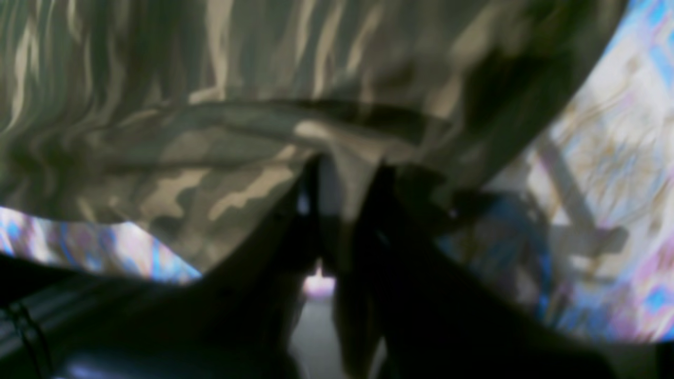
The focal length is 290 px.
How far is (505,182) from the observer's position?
144mm

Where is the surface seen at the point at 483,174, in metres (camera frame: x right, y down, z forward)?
(0.074, -0.008, 0.145)

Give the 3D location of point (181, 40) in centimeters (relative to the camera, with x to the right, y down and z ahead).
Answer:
(-8.5, -8.1, 15.6)

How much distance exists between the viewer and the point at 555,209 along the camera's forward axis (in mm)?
151

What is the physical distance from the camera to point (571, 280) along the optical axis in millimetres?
157

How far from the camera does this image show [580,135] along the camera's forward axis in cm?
14.2

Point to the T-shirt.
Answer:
(210,132)

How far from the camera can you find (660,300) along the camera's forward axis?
0.150 metres

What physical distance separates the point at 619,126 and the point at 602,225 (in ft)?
0.165

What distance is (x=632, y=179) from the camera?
5.56 inches

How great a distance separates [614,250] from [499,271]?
5.9cm

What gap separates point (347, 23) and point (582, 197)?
0.149 meters

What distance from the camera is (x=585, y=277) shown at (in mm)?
155

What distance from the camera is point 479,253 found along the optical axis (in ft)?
0.505

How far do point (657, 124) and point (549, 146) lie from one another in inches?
1.88
